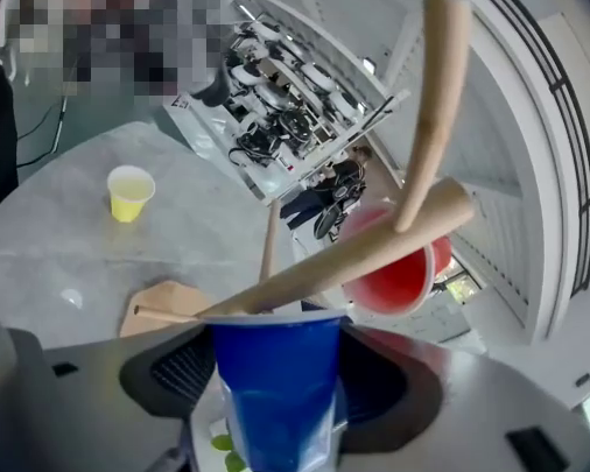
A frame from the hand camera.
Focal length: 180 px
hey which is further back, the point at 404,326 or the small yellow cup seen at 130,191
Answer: The point at 404,326
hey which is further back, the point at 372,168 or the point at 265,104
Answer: The point at 372,168
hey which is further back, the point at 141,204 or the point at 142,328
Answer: The point at 141,204
